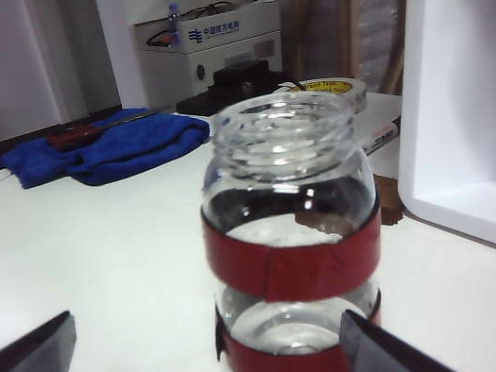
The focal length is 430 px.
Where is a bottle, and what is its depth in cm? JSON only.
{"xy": [291, 214], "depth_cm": 13.0}
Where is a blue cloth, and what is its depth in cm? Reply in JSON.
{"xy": [138, 145], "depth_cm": 48.9}
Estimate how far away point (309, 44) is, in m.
1.947
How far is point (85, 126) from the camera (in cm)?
58.9
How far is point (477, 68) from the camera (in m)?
0.269
